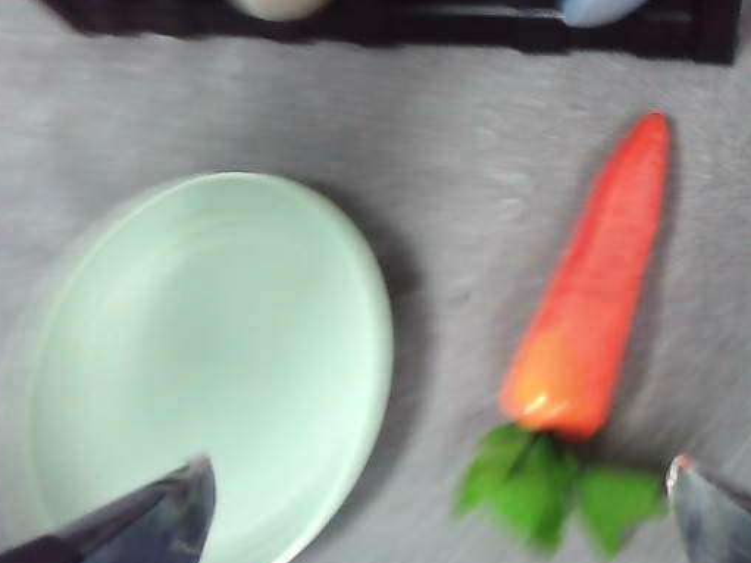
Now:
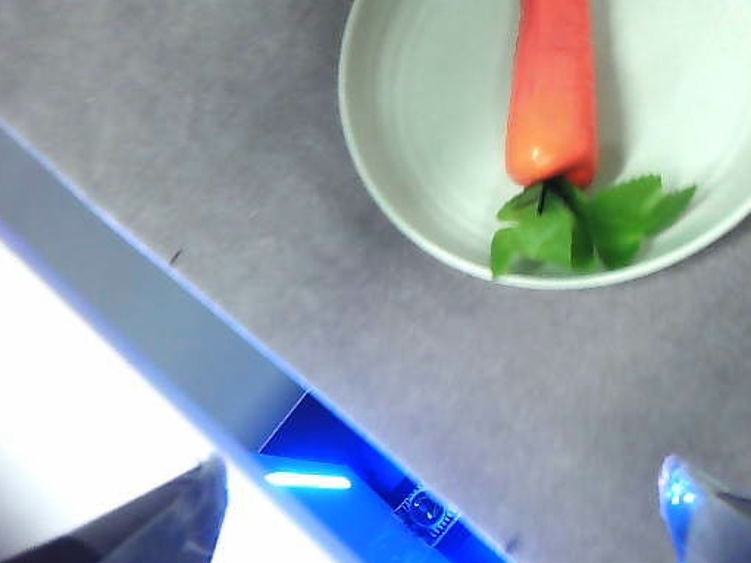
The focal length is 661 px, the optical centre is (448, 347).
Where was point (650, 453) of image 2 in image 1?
out of view
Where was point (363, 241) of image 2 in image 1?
out of view
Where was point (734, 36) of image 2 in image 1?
[330, 310]
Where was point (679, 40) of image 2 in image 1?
[292, 325]
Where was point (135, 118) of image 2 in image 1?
out of view
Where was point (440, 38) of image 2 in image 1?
[110, 379]
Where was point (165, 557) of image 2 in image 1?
on the gripper
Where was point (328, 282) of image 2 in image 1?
out of view
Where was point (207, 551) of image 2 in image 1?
on the gripper
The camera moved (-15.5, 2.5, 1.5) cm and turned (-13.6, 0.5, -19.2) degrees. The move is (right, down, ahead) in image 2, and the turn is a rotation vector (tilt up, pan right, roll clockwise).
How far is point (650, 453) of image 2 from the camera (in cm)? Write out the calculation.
Same point in image 1: out of view, so can't triangulate
Estimated depth ≈ 27.3 cm
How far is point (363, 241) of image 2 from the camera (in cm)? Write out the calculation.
Same point in image 1: out of view, so can't triangulate
Estimated depth ≈ 31.4 cm
